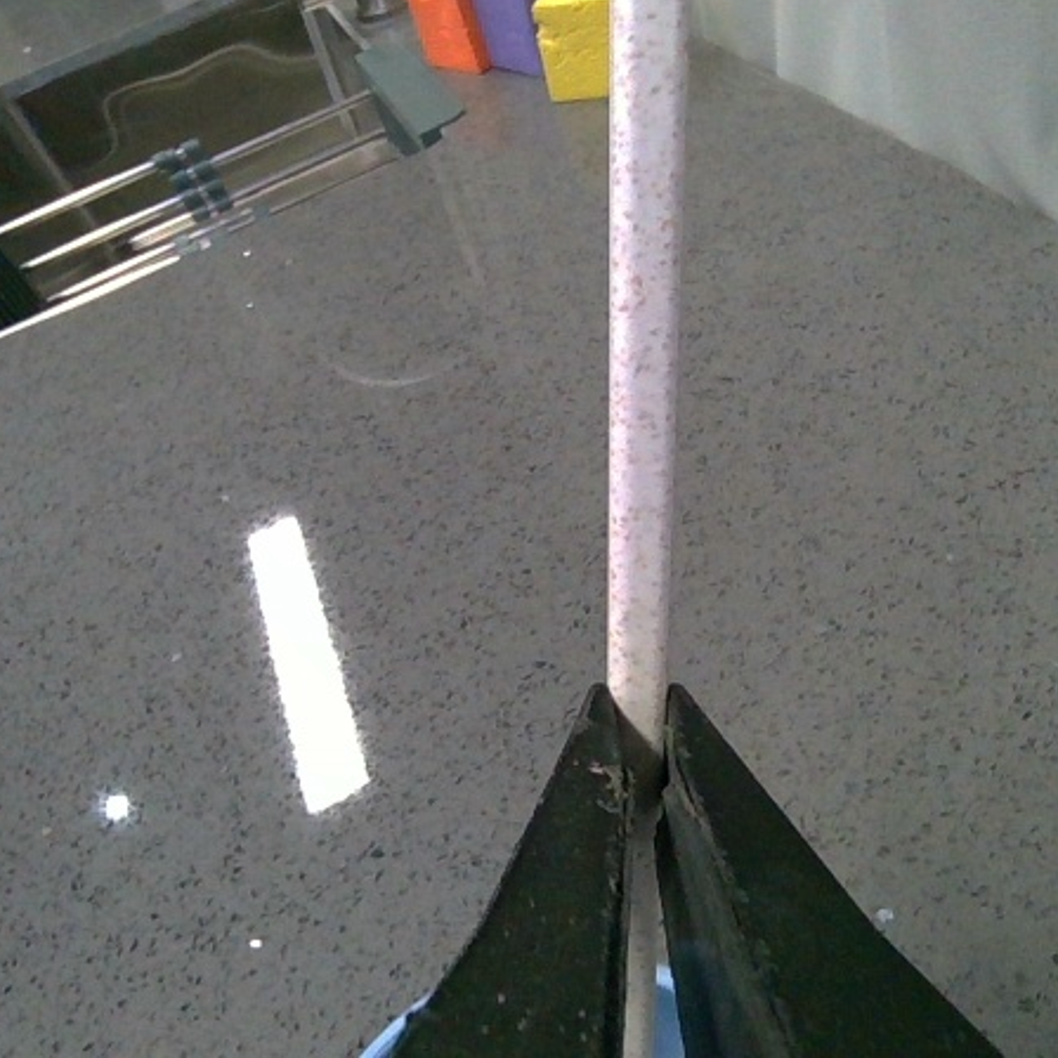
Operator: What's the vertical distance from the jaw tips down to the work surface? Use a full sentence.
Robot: The fingertips are 16.1 centimetres off the work surface.
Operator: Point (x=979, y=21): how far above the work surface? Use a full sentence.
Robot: Measured up from the work surface, point (x=979, y=21) is at 6.7 centimetres.
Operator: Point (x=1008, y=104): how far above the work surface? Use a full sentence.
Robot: Point (x=1008, y=104) is 3.8 centimetres above the work surface.
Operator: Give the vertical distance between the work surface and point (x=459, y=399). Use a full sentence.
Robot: Relative to the work surface, the height of point (x=459, y=399) is 0.0 centimetres.
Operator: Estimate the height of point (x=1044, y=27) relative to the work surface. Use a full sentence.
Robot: Measured up from the work surface, point (x=1044, y=27) is at 7.2 centimetres.
